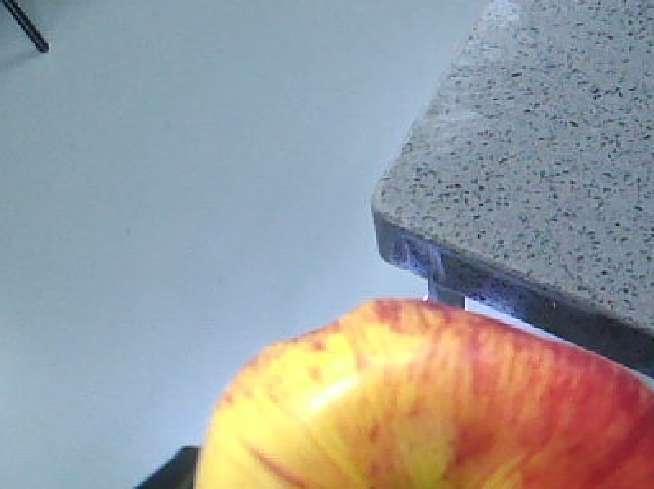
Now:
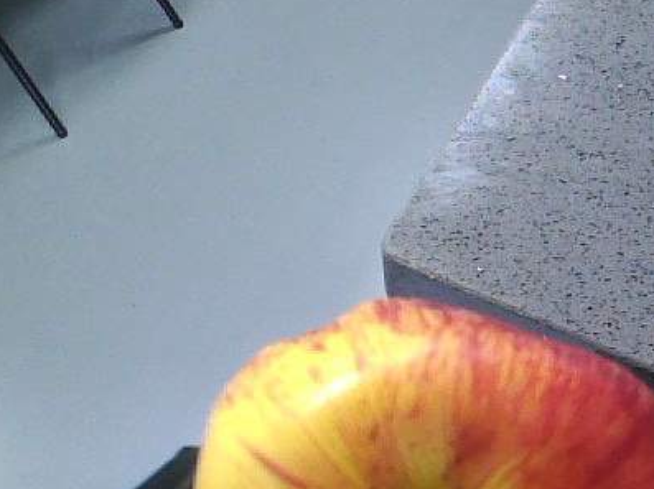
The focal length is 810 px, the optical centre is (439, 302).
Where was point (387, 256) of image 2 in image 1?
[378, 213]
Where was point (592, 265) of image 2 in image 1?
[607, 223]
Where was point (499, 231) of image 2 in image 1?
[503, 184]
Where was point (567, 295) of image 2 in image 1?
[579, 258]
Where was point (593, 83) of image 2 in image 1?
[610, 5]
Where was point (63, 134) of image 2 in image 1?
[44, 48]
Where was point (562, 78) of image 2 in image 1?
[574, 0]
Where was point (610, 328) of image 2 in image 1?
[626, 295]
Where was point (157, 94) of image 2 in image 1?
[141, 3]
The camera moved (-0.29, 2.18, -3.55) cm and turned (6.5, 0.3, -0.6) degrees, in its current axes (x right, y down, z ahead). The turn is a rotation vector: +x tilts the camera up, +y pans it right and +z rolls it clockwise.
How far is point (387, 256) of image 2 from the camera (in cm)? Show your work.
Match in image 1: (378, 213)
Lens distortion: small
Corrected for the turn = (378, 213) rotated by (-6.5, -0.3, 0.6) degrees = (375, 305)
Parallax in y = 305 - 256 = 49 px
Pixels from centre = 305 - 302 = 3 px
Depth = (focal length * move down - pixels from centre * move ahead) / parallax = (810 * 2.18 - 3 * (-3.55)) / 49 = (1765.8 - (-10.65)) / 49 = 1776.45 / 49 = 36.3 cm
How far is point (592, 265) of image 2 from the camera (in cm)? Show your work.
Match in image 1: (607, 223)
Lens distortion: small
Corrected for the turn = (607, 223) rotated by (-6.5, -0.3, 0.6) degrees = (602, 317)
Parallax in y = 317 - 265 = 52 px
Pixels from centre = 317 - 302 = 15 px
Depth = (focal length * move down - pixels from centre * move ahead) / parallax = (810 * 2.18 - 15 * (-3.55)) / 52 = (1765.8 - (-53.25)) / 52 = 1819.05 / 52 = 35.0 cm
